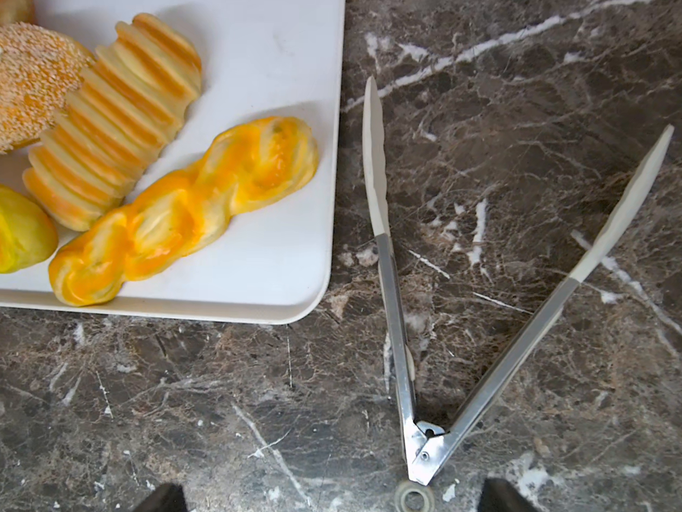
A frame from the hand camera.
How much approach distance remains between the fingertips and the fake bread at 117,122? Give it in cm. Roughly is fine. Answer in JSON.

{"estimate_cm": 20}

